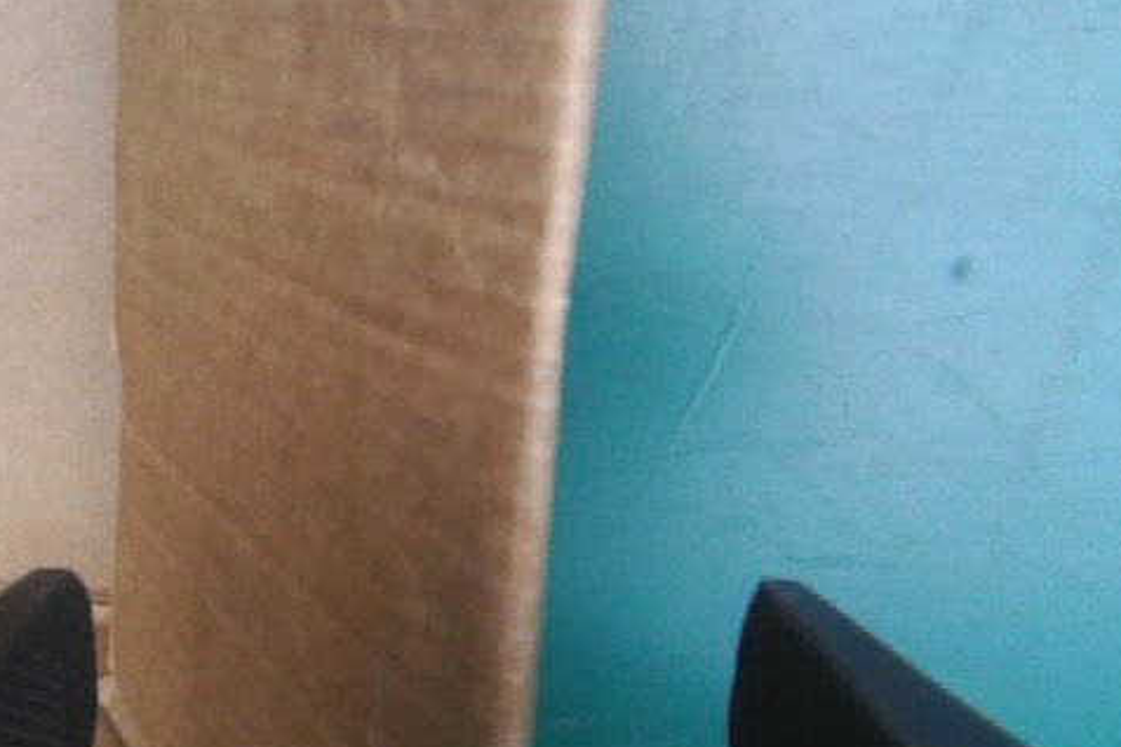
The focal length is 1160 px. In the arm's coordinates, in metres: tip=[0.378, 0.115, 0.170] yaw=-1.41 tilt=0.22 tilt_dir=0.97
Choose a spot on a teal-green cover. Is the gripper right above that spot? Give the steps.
Teal-green cover: pixel (861, 360)
Where the gripper would land: (487, 429)
Gap right in the image ≈ 0.062 m
Gap up in the image ≈ 0.016 m
Image right, in the arm's axes = (cos(yaw), sin(yaw)) = (cos(-1.41), sin(-1.41)) = (0.160, -0.987)
Image up, in the arm's axes = (-sin(yaw), cos(yaw)) = (0.987, 0.160)
Move = gap right × image right + gap up × image up = 0.062 × (0.160, -0.987) + 0.016 × (0.987, 0.160) = (0.026, -0.059) m
Goal = tip + move = (0.378, 0.115) + (0.026, -0.059) = (0.404, 0.056) m
Distance to move = √(0.026² + (-0.059)²) = 0.064 m
Lined up (within 0.02 m)? 0.064 ≥ 0.02, so no
